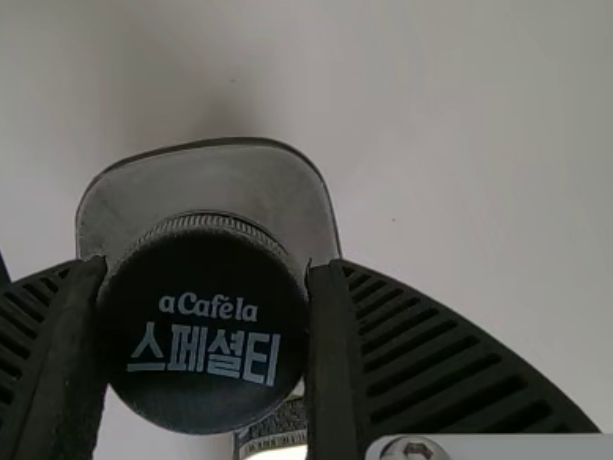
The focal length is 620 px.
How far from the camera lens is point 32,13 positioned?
0.25 meters

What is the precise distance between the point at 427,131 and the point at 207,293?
19.8 cm

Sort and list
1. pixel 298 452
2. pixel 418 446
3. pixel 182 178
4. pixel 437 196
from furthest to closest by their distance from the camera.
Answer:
pixel 437 196, pixel 298 452, pixel 182 178, pixel 418 446

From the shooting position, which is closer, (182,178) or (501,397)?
(501,397)

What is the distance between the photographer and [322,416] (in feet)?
0.26

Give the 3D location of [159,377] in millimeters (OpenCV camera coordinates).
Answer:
(-24, 24, 101)

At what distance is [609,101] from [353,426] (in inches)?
10.16

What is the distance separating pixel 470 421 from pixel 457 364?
0.034 feet

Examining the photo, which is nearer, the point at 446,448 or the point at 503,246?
the point at 446,448

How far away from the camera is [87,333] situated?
0.10m

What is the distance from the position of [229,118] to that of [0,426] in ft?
0.67

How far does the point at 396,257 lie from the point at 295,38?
10.5 centimetres

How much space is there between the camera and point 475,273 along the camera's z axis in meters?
0.29

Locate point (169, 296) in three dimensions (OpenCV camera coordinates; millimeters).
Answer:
(-22, 11, 99)

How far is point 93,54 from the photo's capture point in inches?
9.90

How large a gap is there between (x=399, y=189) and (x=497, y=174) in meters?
0.04

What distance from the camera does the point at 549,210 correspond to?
11.41 inches

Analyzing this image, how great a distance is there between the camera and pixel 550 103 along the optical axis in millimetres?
282

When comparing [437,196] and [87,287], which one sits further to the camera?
[437,196]

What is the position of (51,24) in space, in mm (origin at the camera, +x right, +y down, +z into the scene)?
(-105, -85, 247)

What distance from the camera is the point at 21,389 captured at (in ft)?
0.26

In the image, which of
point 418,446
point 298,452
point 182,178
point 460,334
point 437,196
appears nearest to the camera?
point 418,446

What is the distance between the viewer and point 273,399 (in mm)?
103
